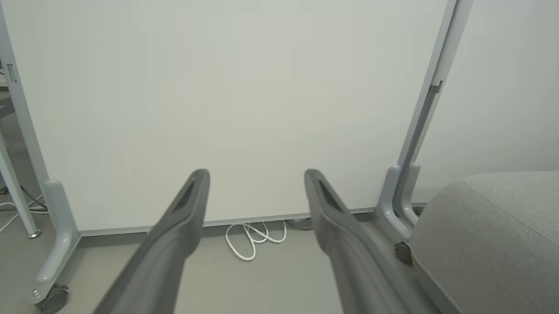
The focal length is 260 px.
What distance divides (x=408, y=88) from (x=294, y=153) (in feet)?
1.169

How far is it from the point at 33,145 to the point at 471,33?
1.114 metres

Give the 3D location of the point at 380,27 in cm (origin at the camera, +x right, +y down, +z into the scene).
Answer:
(24.0, -30.8, 61.4)

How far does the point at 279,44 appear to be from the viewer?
1.881 ft

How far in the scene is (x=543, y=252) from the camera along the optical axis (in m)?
0.394

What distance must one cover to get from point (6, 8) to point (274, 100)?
0.553m

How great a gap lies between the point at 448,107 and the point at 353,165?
1.086 feet

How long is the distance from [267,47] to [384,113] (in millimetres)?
374

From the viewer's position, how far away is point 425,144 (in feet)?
2.699

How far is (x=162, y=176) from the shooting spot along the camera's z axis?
0.640m

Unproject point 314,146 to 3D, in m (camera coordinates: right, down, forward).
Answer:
(0.094, -0.031, 0.714)

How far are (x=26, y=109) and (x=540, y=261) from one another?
0.983 metres

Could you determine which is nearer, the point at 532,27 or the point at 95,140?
the point at 95,140

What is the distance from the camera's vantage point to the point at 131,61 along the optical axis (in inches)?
20.11

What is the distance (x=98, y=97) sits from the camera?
0.524 metres

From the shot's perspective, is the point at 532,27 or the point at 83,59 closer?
the point at 83,59

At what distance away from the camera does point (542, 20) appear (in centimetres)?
71.5

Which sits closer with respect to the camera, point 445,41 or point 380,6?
point 380,6

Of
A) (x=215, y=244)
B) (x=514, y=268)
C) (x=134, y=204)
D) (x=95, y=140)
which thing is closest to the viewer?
(x=514, y=268)

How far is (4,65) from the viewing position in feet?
1.482

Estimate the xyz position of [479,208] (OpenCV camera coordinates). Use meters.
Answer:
(0.388, 0.100, 0.504)

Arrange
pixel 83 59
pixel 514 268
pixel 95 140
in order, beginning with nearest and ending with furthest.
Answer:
1. pixel 514 268
2. pixel 83 59
3. pixel 95 140

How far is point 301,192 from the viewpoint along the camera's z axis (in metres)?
0.776
